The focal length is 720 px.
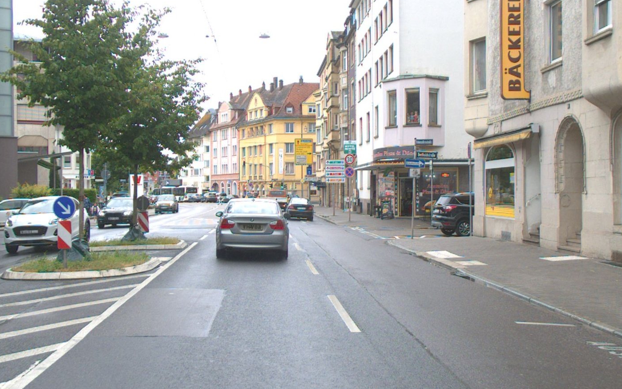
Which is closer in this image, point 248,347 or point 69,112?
point 248,347

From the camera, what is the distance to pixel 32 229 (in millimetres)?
20363

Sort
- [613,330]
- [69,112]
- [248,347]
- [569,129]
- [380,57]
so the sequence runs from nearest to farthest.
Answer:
[248,347]
[613,330]
[69,112]
[569,129]
[380,57]

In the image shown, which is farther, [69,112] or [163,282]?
[69,112]

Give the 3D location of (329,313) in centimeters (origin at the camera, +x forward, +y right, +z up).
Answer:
(956, 24, -150)

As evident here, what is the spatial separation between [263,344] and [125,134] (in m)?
14.2

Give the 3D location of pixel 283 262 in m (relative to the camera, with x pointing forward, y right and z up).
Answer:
(16.03, -0.63, -1.44)

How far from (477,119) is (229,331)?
61.0 ft

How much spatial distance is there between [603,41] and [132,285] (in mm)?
10635

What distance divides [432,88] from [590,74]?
2460cm

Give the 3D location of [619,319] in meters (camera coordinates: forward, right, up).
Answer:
(9.57, 4.02, -1.56)

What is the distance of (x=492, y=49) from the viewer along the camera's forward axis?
2408 cm

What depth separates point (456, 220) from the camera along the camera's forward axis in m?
28.8

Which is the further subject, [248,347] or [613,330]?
[613,330]

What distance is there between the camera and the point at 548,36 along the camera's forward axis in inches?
776

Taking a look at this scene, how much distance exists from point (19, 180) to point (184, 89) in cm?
2965

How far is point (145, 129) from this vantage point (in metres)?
20.1

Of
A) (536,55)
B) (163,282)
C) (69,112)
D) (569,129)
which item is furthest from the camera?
(536,55)

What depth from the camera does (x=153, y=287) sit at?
11689 millimetres

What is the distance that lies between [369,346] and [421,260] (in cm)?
1091

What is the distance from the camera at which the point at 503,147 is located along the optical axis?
25803 mm

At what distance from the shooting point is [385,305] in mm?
10195

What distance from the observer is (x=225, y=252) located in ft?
54.4
